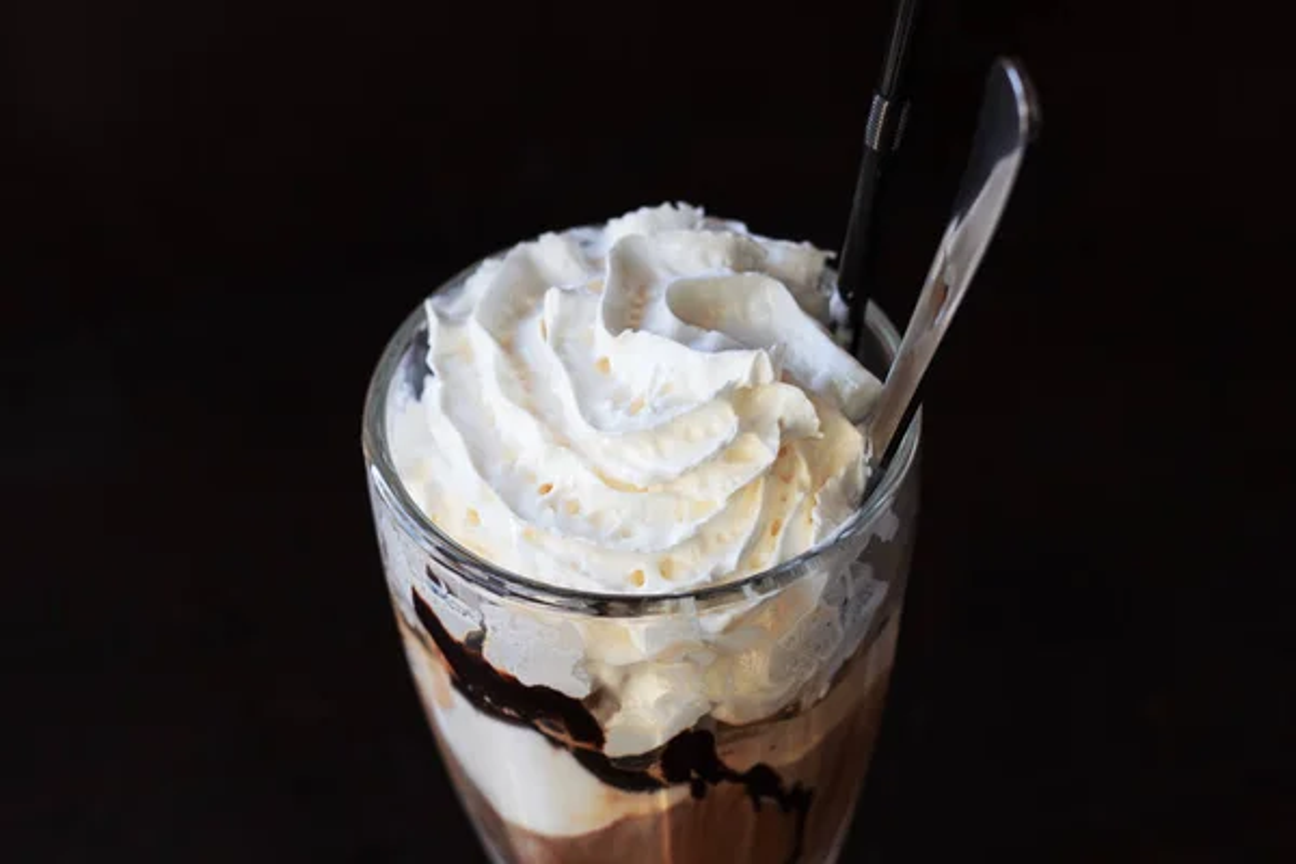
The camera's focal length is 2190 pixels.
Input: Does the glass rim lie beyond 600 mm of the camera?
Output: no
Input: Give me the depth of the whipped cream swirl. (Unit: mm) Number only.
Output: 328
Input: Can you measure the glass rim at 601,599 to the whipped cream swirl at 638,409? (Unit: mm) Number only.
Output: 36
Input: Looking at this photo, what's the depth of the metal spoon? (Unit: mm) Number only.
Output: 304
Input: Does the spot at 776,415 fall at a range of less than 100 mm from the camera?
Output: no
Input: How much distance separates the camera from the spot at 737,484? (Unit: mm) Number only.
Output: 316
